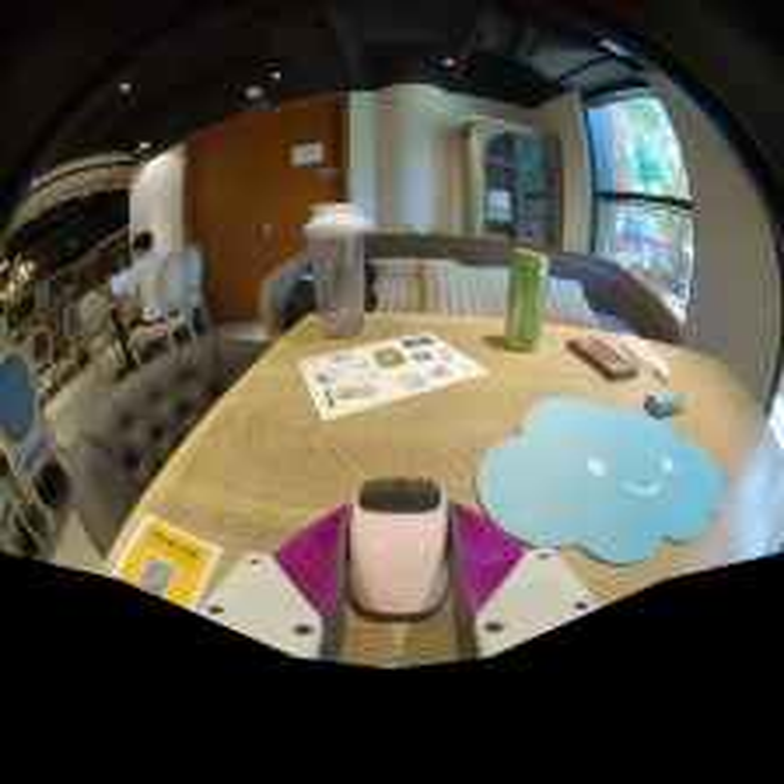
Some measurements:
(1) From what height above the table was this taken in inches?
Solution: 7.4 inches.
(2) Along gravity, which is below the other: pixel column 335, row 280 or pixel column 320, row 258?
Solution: Pixel column 335, row 280.
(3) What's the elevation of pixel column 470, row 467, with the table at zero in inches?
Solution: 0.0 inches.
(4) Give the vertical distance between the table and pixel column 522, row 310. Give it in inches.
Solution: 2.5 inches.
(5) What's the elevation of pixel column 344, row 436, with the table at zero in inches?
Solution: 0.0 inches.
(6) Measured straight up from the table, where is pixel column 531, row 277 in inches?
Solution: 4.5 inches.
